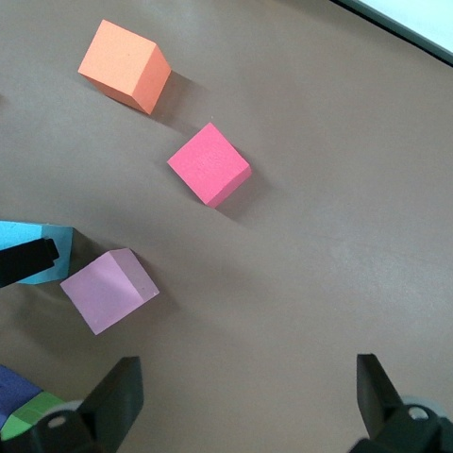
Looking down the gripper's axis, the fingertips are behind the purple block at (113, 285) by 19.9 centimetres.
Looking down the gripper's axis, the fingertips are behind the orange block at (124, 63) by 22.6 centimetres.
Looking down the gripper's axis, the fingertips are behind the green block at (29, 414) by 19.4 centimetres.
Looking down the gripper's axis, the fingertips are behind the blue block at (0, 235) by 20.2 centimetres.
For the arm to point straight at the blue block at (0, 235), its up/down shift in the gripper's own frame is 2.9 centimetres up.
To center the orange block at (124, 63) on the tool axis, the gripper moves 13.7 centimetres to the left and 20.0 centimetres up.
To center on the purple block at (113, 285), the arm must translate left.
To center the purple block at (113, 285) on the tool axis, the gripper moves 14.7 centimetres to the left and 2.1 centimetres down.
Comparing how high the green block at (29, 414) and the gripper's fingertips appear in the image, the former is lower.
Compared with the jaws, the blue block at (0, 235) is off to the left.
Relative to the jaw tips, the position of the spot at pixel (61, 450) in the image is lower.
